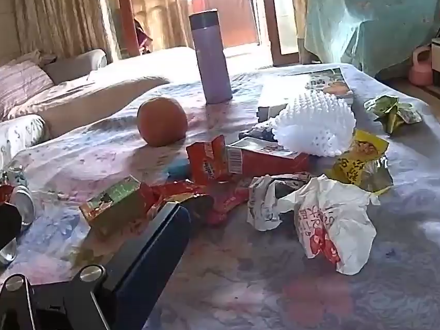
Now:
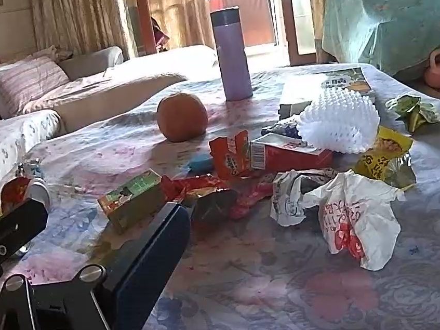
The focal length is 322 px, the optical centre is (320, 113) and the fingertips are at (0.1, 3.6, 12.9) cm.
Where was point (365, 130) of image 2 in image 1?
[340, 133]
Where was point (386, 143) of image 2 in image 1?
[362, 146]
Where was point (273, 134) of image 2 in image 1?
[250, 138]
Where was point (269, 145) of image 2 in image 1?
[246, 149]
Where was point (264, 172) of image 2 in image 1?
[241, 176]
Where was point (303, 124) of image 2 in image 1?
[278, 129]
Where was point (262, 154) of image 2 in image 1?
[238, 158]
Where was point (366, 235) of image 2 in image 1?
[340, 239]
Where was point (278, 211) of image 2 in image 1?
[254, 216]
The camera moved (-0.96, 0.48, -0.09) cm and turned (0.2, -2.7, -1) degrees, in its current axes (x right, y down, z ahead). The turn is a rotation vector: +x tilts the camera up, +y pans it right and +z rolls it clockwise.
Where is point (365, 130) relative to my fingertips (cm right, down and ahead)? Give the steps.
Same point in image 1: (340, 133)
Lens distortion: small
Corrected for the turn = (340, 133) rotated by (-0.2, 2.7, 1) degrees = (355, 135)
Shift in x = 355 - 365 = -10 px
Pixels from centre = 355 - 320 = 35 px
Depth = (focal length * move right - pixels from centre * move ahead) / shift = (322 * (-0.96) - 35 * (-0.09)) / (-10) = (-309.12 - (-3.15)) / (-10) = -305.97 / (-10) = 30.6 cm
Right of the camera = (x - centre x) * depth / focal length = (365 - 320) * 30.6 / 322 = 4.3 cm
Down from the camera = (y - centre y) * depth / focal length = (130 - 113) * 30.6 / 322 = 1.6 cm
From the fingertips = (right, down, depth) - fingertips = (4.3, 1.6, 30.6) - (0.1, 3.6, 12.9) = (4.2, -2.0, 17.7) cm
Is that point where the fingertips would close? no
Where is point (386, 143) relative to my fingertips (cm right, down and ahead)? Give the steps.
Same point in image 1: (362, 146)
Lens distortion: small
Corrected for the turn = (362, 146) rotated by (-0.2, 2.7, 1) degrees = (377, 148)
Shift in x = 377 - 386 = -9 px, too small to triangulate
Depth by eye ~ 31.8 cm
Right of the camera ~ 6.7 cm
Down from the camera ~ 3.0 cm
From the fingertips = (right, down, depth) - fingertips = (6.7, 3.0, 31.8) - (0.1, 3.6, 12.9) = (6.6, -0.6, 18.9) cm
Is that point where the fingertips would close? no
